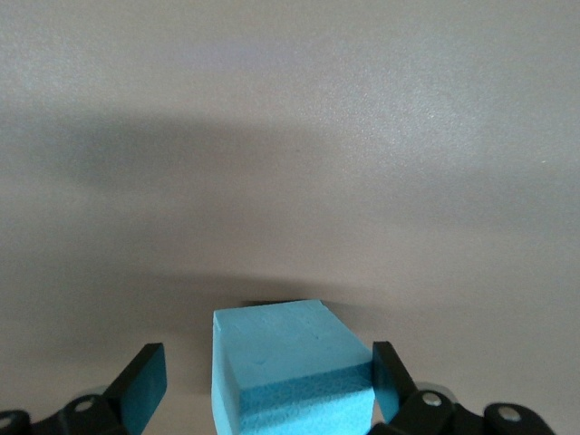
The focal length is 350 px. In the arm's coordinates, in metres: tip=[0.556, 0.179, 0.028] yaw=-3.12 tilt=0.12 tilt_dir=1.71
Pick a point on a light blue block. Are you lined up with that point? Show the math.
Light blue block: at (291, 373)
Going straight down, the gripper lands at: (269, 346)
Error right in the picture ≈ 0.010 m
Error up in the picture ≈ 0.007 m (as if seen from straight overhead; perspective puts the point's pixel below the landing spot)
Picture right, in the arm's axes = (cos(yaw), sin(yaw)) = (cos(-3.12), sin(-3.12)) = (-1.000, -0.022)
Picture up, in the arm's axes = (-sin(yaw), cos(yaw)) = (0.022, -1.000)
Move = error right × picture right + error up × picture up = 0.010 × (-1.000, -0.022) + 0.007 × (0.022, -1.000) = (-0.010, -0.007) m
Target = tip + move = (0.556, 0.179) + (-0.010, -0.007) = (0.546, 0.172) m
Distance to move = √((-0.010)² + (-0.007)²) = 0.012 m
Lined up (within 0.02 m)? 0.012 < 0.02, so yes
